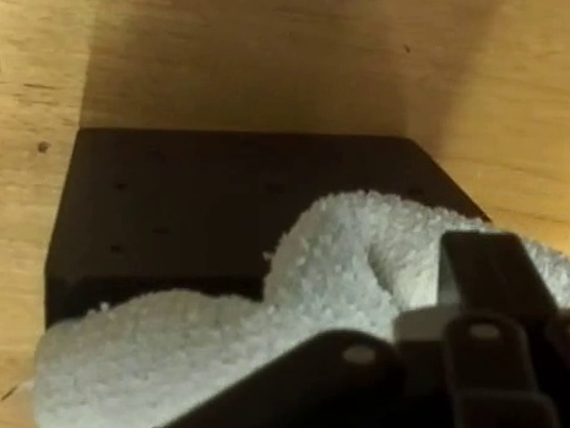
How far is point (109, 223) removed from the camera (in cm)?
25.8

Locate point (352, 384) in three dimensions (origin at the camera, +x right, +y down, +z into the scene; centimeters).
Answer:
(0.9, 2.1, 11.4)

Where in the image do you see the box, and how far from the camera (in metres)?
[220, 200], 0.286 metres

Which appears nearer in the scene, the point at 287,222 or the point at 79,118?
the point at 287,222

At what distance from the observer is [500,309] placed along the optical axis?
13.7cm

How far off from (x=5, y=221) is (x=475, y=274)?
0.26 m

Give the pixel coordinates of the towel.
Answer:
(196, 356)

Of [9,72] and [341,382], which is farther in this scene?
[9,72]

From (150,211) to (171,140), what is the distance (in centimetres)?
7.7

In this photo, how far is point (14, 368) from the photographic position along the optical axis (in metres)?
0.39

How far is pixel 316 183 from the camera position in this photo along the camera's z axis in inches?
12.14

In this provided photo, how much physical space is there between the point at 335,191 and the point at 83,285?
104 millimetres

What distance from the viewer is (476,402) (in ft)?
0.34

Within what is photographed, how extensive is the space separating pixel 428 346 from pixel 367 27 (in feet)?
0.79

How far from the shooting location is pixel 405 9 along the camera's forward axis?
1.161 ft

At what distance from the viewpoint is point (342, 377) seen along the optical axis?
0.12 metres

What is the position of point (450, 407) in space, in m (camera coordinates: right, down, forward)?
(0.019, 0.022, 0.103)

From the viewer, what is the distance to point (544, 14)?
36.3 centimetres

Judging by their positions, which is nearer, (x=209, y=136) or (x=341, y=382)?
(x=341, y=382)
